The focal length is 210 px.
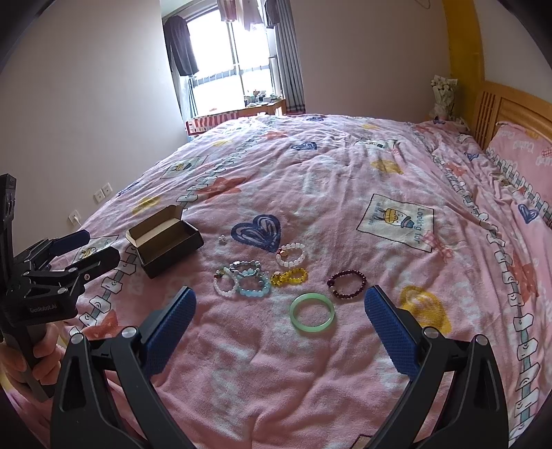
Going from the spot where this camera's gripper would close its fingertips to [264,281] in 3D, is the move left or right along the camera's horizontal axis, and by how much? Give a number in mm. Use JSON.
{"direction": "left", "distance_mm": 27}

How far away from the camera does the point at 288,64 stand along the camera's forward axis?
1.964m

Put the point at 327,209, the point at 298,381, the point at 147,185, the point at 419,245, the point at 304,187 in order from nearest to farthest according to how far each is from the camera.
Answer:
1. the point at 298,381
2. the point at 419,245
3. the point at 327,209
4. the point at 304,187
5. the point at 147,185

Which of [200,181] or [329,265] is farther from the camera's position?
[200,181]

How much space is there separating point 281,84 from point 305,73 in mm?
670

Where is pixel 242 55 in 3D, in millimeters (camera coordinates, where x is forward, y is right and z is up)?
(2148, -486, 2344)

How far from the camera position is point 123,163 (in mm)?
1444

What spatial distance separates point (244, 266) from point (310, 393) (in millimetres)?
275

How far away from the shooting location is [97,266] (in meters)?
0.116

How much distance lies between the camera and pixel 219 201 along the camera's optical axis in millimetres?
602

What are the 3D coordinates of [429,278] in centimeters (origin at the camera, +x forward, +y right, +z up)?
(32.3, 29.0, -9.7)

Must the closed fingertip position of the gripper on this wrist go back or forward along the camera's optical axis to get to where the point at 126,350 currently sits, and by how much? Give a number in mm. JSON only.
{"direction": "back", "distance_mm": 75}

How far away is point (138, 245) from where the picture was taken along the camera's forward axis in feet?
1.541

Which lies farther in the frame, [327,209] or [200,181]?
[200,181]

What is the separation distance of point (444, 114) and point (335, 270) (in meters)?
1.821

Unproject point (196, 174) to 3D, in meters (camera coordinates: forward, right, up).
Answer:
(0.783, -0.326, 0.211)

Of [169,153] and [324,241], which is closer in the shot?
[324,241]

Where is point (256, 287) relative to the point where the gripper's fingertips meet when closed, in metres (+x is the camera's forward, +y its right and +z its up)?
(0.256, -0.042, -0.075)

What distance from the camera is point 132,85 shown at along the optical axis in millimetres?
1251

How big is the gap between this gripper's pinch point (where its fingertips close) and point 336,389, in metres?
0.218

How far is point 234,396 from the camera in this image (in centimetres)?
22.4

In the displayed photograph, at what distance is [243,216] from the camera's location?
0.540 m

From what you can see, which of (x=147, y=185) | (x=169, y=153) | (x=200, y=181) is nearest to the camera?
(x=200, y=181)

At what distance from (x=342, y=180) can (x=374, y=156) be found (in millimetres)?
252

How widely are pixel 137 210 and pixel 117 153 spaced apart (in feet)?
4.196

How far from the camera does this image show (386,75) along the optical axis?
4.454ft

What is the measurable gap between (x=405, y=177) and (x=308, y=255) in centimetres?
46.1
